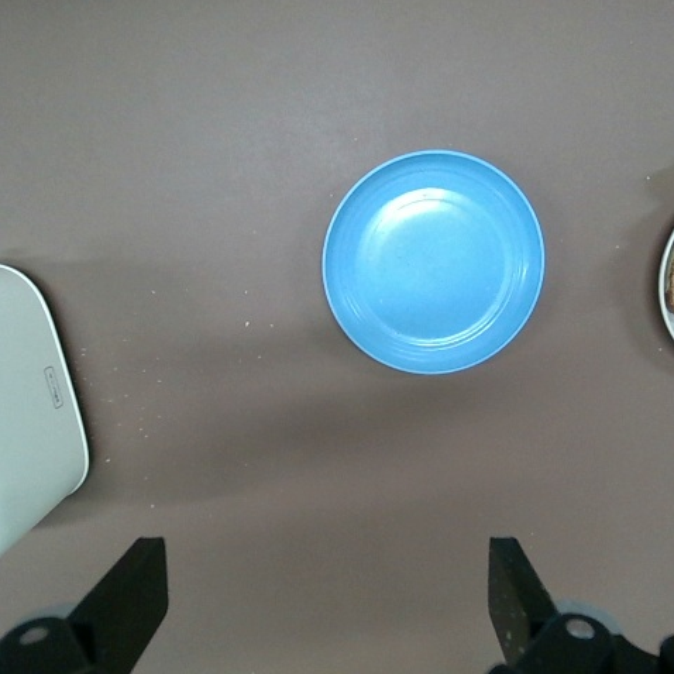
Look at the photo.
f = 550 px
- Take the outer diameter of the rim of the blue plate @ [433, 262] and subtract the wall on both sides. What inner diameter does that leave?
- 18.7 cm
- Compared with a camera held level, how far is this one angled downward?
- 78 degrees
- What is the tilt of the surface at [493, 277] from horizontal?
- 5 degrees
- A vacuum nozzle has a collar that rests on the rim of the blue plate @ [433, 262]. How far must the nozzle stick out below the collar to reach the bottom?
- 1.5 cm
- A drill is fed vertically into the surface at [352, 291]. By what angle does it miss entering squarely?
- 18 degrees
